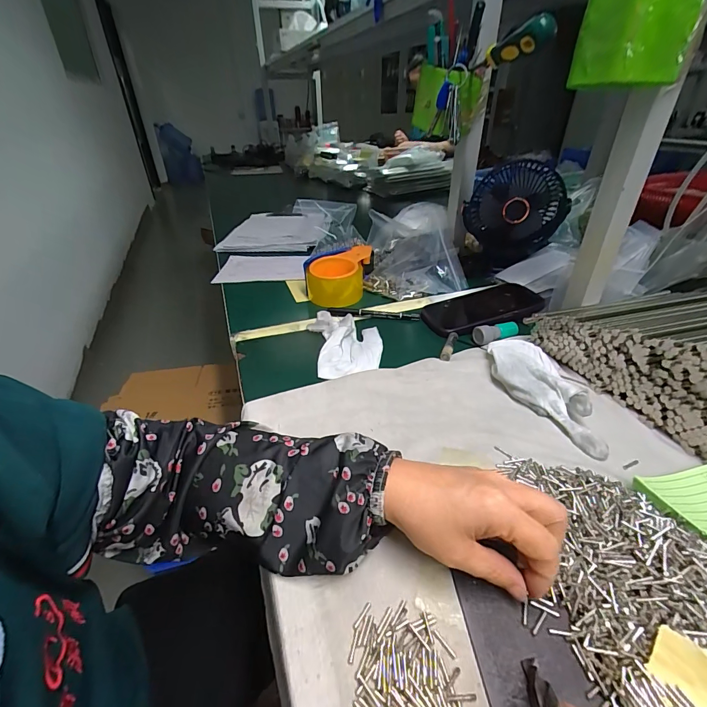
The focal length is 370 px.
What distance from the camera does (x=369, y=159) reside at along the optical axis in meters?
1.636

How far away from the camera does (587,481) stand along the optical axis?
30.7 centimetres

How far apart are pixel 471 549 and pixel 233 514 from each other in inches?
6.39

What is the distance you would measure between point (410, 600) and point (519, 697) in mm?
72

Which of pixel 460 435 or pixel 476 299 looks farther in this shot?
pixel 476 299

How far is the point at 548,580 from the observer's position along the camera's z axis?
0.730 ft

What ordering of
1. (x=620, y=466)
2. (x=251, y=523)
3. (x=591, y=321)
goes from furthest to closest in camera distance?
1. (x=591, y=321)
2. (x=620, y=466)
3. (x=251, y=523)

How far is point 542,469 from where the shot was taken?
325mm

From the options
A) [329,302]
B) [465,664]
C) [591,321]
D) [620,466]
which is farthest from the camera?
[329,302]

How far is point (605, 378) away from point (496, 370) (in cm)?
11.7

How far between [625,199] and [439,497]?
0.395 meters

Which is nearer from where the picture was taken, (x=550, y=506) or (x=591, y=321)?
(x=550, y=506)

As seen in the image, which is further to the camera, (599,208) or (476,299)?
(476,299)

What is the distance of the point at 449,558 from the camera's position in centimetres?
23.3

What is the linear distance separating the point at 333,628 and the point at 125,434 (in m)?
0.187

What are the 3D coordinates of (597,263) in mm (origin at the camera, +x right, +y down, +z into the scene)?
(296, -110, 449)

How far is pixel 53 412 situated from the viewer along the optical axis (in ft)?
0.749

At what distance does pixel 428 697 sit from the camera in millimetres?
205

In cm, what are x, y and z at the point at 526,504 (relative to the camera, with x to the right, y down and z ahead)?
(11.0, 9.6, 23.4)

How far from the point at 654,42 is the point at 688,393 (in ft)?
0.978

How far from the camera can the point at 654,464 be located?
33.4cm

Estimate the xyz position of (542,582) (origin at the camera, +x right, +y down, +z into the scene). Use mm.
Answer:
(115, 139, 224)

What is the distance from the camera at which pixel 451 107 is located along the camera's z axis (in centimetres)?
53.7
